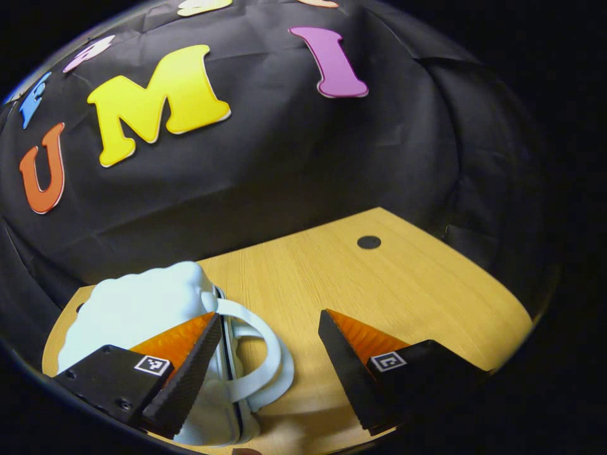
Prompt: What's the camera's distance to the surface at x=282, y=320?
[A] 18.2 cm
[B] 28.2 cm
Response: [B] 28.2 cm

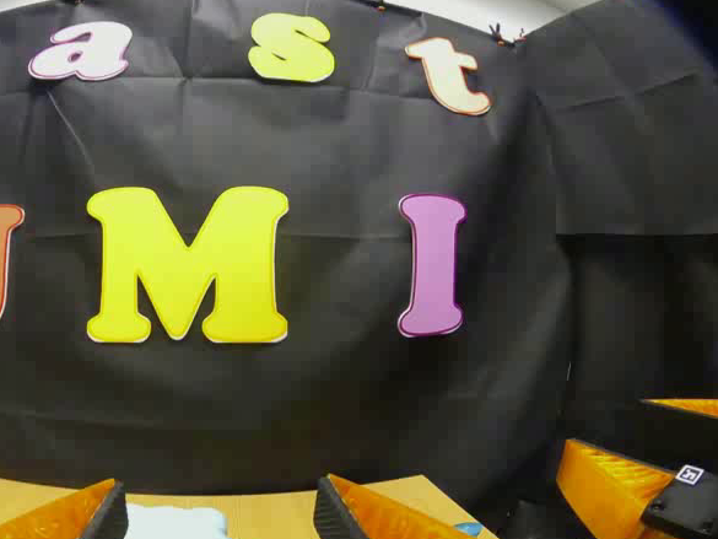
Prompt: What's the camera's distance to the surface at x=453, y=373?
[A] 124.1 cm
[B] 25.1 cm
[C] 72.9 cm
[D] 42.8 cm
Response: [C] 72.9 cm

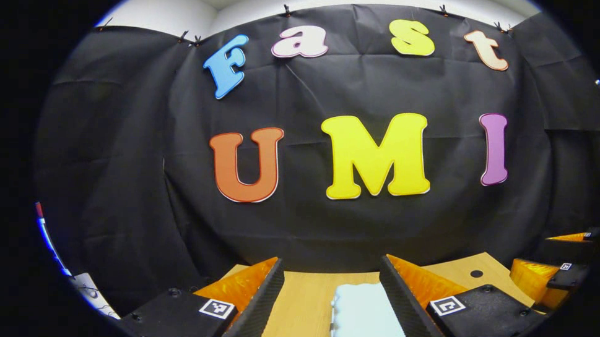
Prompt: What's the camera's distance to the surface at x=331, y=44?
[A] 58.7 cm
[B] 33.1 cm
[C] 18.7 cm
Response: [A] 58.7 cm

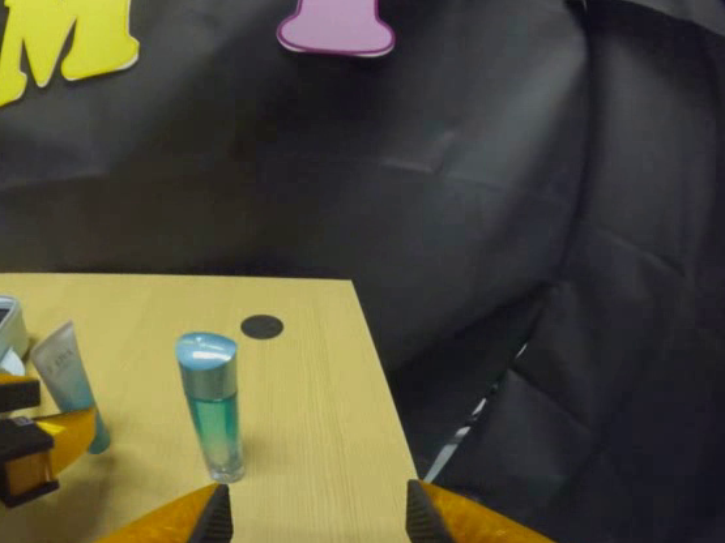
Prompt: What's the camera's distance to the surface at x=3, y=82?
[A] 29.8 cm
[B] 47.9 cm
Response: [B] 47.9 cm

